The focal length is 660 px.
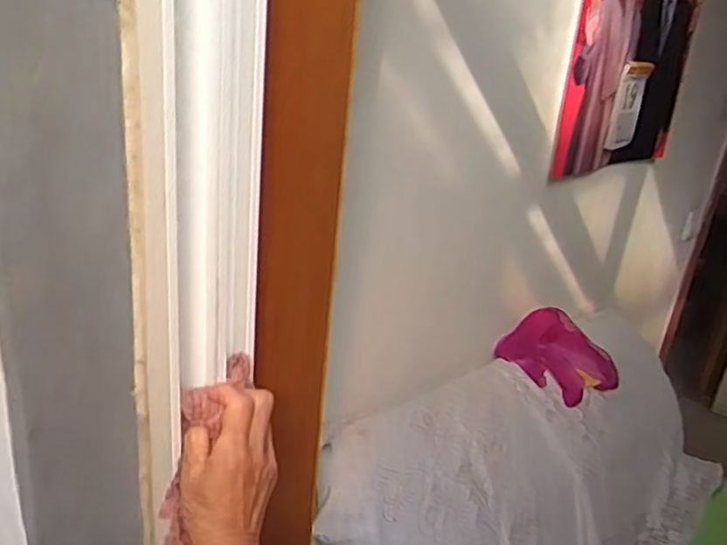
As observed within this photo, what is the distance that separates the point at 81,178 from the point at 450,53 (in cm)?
62.8

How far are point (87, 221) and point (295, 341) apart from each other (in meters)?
0.25

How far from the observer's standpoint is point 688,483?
1.51 meters

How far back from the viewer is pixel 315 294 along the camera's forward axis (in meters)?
0.64

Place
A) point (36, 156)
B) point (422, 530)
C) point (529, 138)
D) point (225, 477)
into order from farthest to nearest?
point (529, 138), point (422, 530), point (225, 477), point (36, 156)

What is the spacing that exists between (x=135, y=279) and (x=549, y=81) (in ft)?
2.87

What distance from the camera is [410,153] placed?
95.1 cm

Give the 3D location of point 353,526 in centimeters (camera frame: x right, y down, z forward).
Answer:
(-1.4, 36.4, 95.2)

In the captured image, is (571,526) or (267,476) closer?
(267,476)

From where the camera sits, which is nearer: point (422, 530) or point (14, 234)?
point (14, 234)

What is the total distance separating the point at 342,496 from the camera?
974 mm

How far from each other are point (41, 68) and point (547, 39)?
2.915 feet

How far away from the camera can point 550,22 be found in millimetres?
1082

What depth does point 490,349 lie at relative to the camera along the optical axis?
1.34 metres

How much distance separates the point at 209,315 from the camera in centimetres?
53.4

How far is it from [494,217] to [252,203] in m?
0.79

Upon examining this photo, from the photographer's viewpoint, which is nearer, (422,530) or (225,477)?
(225,477)

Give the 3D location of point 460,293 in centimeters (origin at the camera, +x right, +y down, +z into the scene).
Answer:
(17.9, 4.0, 123.2)

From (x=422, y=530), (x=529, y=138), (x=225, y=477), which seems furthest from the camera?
(x=529, y=138)

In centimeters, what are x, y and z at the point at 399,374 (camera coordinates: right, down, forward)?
(5.9, 16.7, 108.8)

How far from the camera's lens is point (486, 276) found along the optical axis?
1276mm

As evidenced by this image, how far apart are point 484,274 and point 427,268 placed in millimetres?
163

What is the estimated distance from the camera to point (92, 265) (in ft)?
1.61
